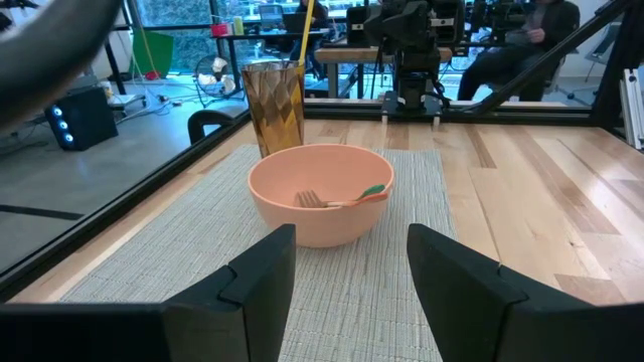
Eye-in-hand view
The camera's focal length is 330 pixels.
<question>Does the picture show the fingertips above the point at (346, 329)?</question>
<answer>Yes.</answer>
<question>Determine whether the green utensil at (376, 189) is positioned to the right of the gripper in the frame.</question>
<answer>yes</answer>
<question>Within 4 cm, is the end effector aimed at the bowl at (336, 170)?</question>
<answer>no</answer>
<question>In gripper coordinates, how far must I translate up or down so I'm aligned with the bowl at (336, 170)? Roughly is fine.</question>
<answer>Move the gripper 6 cm down.</answer>
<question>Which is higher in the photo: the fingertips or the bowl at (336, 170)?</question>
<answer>The bowl at (336, 170) is higher in the photo.</answer>
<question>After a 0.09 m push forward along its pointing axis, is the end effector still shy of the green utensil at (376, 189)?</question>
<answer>yes</answer>
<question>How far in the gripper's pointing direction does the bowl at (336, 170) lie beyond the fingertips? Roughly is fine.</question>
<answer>28 cm along the approach axis.</answer>
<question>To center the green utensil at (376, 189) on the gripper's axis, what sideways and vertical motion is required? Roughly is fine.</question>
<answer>Move 4 cm right and 5 cm down.</answer>
